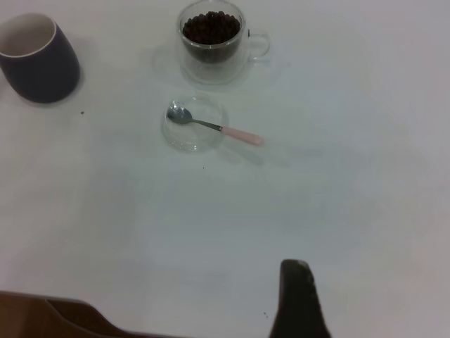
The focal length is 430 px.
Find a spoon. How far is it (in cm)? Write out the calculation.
Location: (178, 115)
Opposite edges: (167, 111), (262, 143)
Apparent size = √((262 - 167)² + (143 - 111)²) = 100 px
True size ≈ 13.3 cm
Distance from the camera = focal length · true size / apparent size = 430 · 13.3 / 100 = 57.2 cm
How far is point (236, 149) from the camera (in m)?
0.54
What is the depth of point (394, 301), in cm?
44.5
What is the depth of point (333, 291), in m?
0.45
